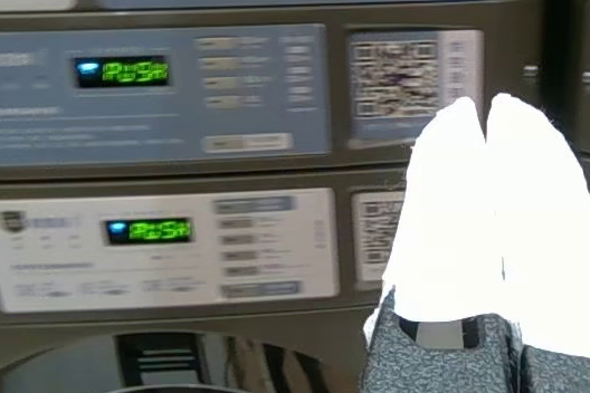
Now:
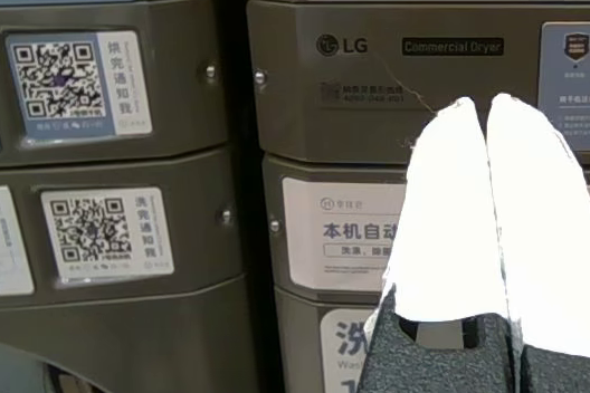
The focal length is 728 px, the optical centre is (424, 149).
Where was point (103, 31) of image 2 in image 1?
[448, 30]
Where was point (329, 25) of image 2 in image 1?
out of view
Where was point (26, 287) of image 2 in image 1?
[329, 290]
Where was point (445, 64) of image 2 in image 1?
out of view
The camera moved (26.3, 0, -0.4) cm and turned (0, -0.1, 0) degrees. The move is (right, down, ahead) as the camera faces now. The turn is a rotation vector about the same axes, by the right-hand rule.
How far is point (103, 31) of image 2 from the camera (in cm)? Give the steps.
Same point in image 1: (448, 30)
Lens distortion: small
Corrected for the turn = (448, 30) rotated by (0, 0.1, 0) degrees = (449, 30)
Shift in x = 449 − 103 = 346 px
Pixels from centre = 449 − 424 = 25 px
Depth = (focal length × move right − pixels from centre × move ahead) ÷ shift = (728 × 26.3 − 25 × (-0.4)) ÷ 346 = (19146.4 − (-10)) ÷ 346 = 19156.4 ÷ 346 = 55.4 cm
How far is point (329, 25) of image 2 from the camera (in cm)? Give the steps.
Same point in image 1: out of view, so can't triangulate
Estimated depth ≈ 53.8 cm
